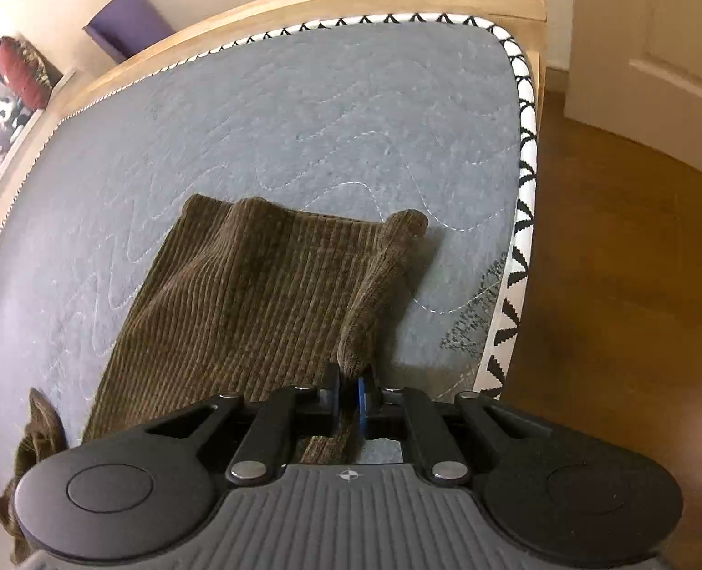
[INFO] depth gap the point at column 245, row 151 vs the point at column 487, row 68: 53 mm
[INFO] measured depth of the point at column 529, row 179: 192 mm
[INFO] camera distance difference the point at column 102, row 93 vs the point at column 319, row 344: 482 mm
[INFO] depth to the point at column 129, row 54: 743 mm
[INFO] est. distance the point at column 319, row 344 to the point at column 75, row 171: 745 mm
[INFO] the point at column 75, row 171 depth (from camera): 529 mm
